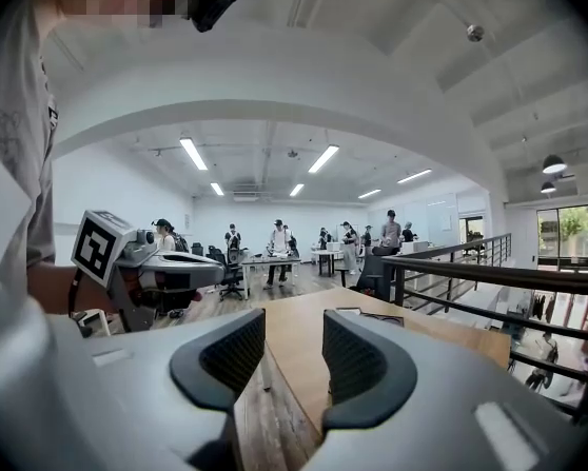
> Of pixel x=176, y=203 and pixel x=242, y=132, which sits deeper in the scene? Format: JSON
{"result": "pixel x=176, y=203"}
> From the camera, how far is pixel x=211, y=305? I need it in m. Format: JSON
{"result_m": 2.77}
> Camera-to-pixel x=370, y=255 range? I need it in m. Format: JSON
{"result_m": 2.36}
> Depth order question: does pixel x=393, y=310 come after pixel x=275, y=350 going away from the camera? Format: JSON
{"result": true}
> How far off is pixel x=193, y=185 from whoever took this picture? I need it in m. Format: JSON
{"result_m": 5.23}
